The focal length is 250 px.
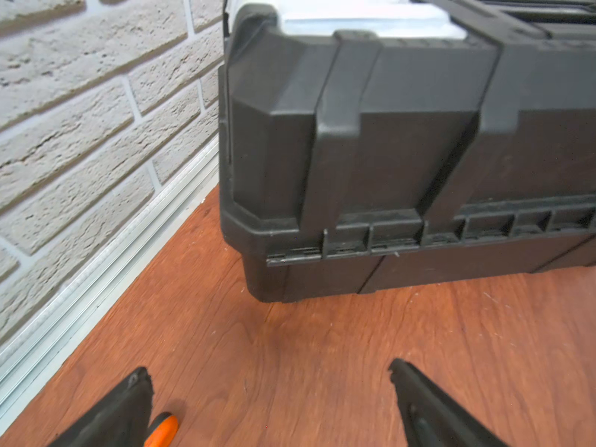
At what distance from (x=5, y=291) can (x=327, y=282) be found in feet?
0.993

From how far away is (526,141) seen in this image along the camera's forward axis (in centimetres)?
13.2

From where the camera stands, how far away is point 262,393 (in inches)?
7.19

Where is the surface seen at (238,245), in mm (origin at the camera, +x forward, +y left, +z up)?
(142, 35, -12)

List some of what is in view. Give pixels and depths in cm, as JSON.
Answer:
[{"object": "orange handle", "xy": [163, 430], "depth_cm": 15.0}]

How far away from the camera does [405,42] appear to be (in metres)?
0.108

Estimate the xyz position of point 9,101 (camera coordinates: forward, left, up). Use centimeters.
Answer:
(17.5, 22.3, 8.9)

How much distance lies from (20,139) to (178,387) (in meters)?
0.229

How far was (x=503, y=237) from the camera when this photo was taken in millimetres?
174

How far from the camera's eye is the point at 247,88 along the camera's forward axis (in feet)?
0.336

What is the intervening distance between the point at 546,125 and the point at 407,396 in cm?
13.1

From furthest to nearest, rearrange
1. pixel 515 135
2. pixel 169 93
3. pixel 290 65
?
pixel 169 93 > pixel 515 135 > pixel 290 65

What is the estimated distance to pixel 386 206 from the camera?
0.148 meters

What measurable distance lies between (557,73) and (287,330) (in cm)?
21.2

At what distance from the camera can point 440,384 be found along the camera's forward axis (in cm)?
20.6

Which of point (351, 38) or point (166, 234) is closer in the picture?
point (351, 38)

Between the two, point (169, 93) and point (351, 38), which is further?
point (169, 93)

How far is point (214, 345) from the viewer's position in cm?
20.0
